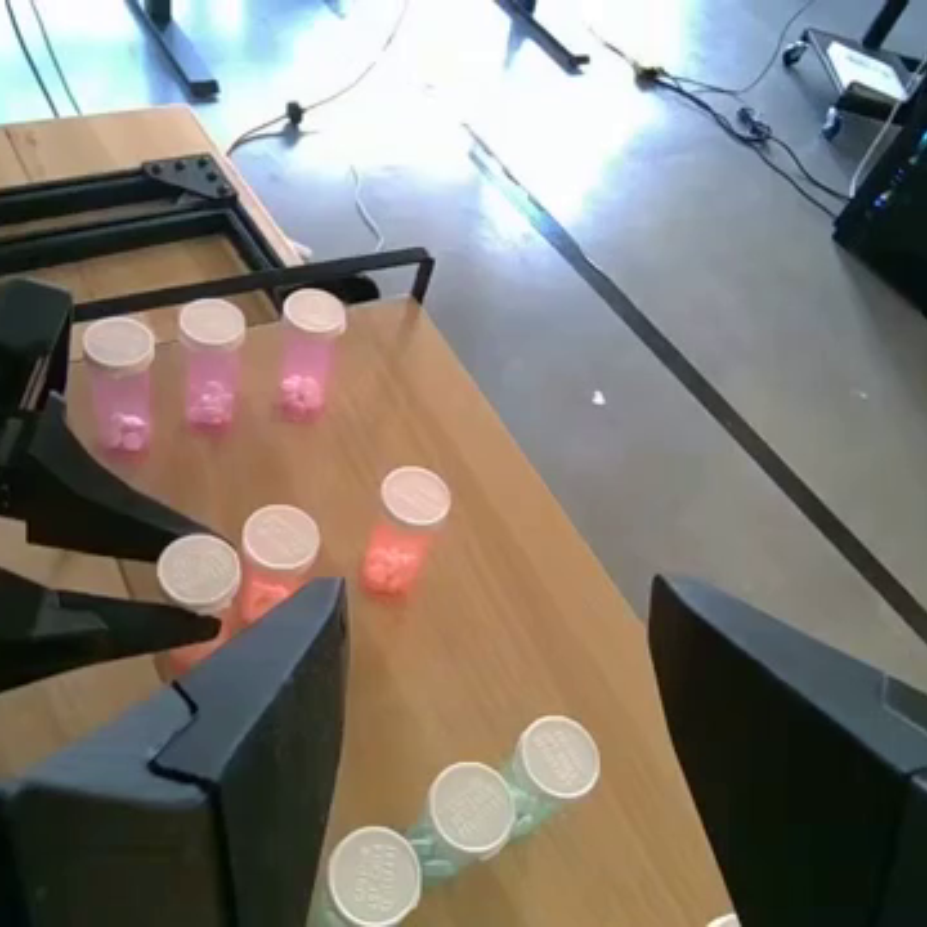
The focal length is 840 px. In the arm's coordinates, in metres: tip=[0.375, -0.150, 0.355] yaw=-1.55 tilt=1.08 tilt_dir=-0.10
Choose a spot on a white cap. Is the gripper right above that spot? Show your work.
White cap: pixel (196, 567)
Spot straight below the gripper: (352, 897)
Offset right in the image ~ -0.057 m
Offset up in the image ~ 0.095 m
Image right, in the arm's axes = (cos(yaw), sin(yaw)) = (cos(-1.55), sin(-1.55)) = (0.021, -1.000)
Image up, in the arm's axes = (-sin(yaw), cos(yaw)) = (1.000, 0.021)
Move = offset right * image right + offset up * image up = -0.057 * (0.021, -1.000) + 0.095 * (1.000, 0.021) = (0.094, 0.059) m
Target = tip + move = (0.375, -0.150) + (0.094, 0.059) = (0.469, -0.091) m
Distance to move = sqrt(0.094**2 + 0.059**2) = 0.111 m
Lined up (within 0.02 m)? 0.111 >= 0.02, so no
